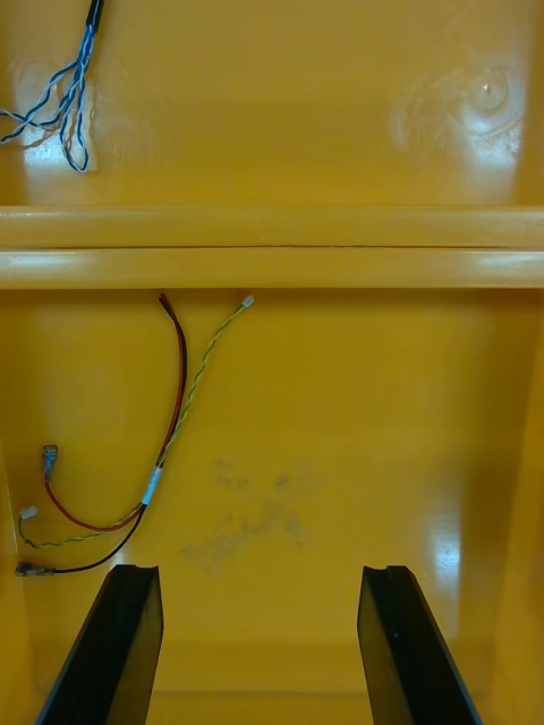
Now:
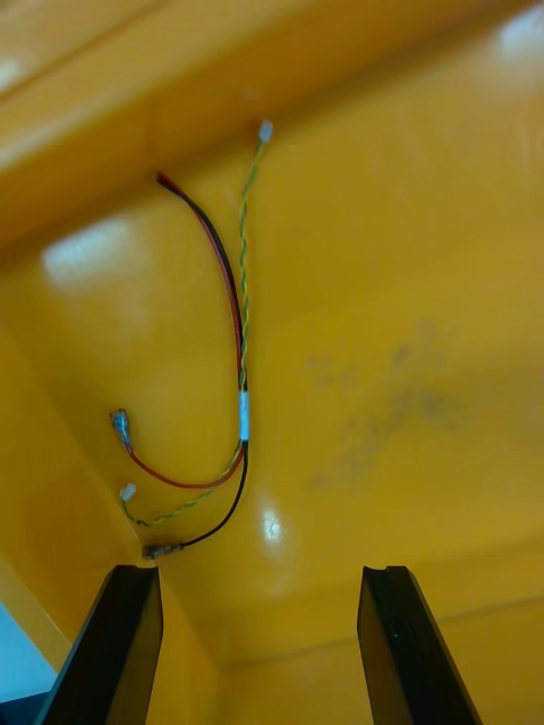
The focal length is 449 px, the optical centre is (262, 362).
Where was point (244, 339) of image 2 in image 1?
[175, 431]
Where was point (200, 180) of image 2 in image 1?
[189, 312]
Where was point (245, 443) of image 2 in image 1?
[143, 506]
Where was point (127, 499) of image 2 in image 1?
[25, 518]
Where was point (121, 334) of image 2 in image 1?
[82, 391]
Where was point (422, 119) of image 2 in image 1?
[349, 338]
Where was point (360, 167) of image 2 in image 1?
[301, 350]
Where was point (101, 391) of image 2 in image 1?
[44, 426]
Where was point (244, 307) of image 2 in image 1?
[184, 409]
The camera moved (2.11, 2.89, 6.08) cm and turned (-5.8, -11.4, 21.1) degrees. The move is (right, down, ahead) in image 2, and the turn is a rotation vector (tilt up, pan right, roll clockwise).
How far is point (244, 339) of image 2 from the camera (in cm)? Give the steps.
Match in image 1: (175, 431)
Lens distortion: small
Without the rotation = (175, 431) rotated by (5.8, 11.4, -21.1) degrees = (286, 395)
Disparity in y = 395 - 339 = 56 px
Pixels from centre = 395 - 362 = 33 px
Depth = (focal length · move down - pixels from centre · move ahead) / disparity = (449 · 2.89 - 33 · 6.08) / 56 = (1297.61 - 200.64) / 56 = 1096.97 / 56 = 19.6 cm
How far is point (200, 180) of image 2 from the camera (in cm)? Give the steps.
Match in image 1: (189, 312)
Lens distortion: small
Without the rotation = (189, 312) rotated by (5.8, 11.4, -21.1) degrees = (255, 281)
Disparity in y = 281 - 180 = 101 px
Pixels from centre = 281 - 362 = -81 px
Depth = (focal length · move down - pixels from centre · move ahead) / disparity = (449 · 2.89 - (-81) · 6.08) / 101 = (1297.61 - (-492.48)) / 101 = 1790.09 / 101 = 17.7 cm
